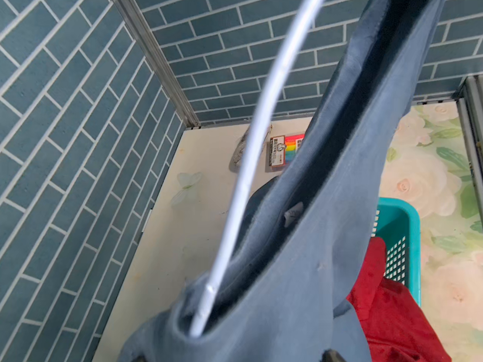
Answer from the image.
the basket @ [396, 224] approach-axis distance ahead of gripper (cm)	28.5
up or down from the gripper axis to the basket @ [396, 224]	down
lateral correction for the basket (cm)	24.9 right
